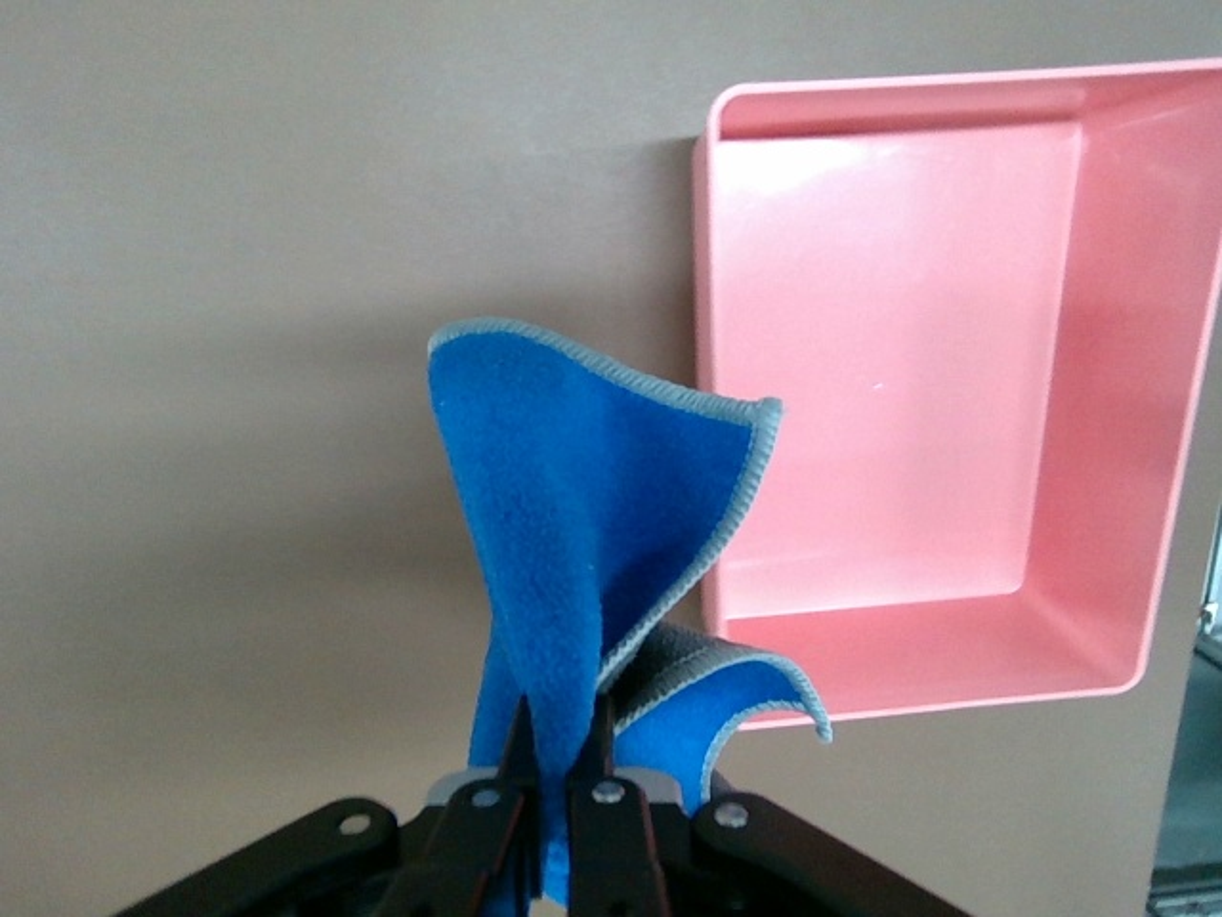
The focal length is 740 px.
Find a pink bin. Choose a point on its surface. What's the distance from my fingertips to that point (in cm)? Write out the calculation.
Where the fingertips would meet: pixel (567, 730), depth ≈ 16.4 cm
Pink bin: pixel (961, 266), depth ≈ 43.1 cm
Ahead = object depth - fingertip depth = 43.1 - 16.4 = 26.7 cm
Right of the fingertips ≈ 21.4 cm
Down from the fingertips ≈ -17.4 cm
Straight-line distance = √(ahead² + right² + down²) = √(26.7² + 21.4² + (-17.4)²) = 38.4 cm
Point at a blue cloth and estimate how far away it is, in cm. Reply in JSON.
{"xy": [608, 478], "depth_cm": 18.5}
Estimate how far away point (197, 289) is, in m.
0.411
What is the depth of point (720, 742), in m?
0.192
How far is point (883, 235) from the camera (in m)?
0.423
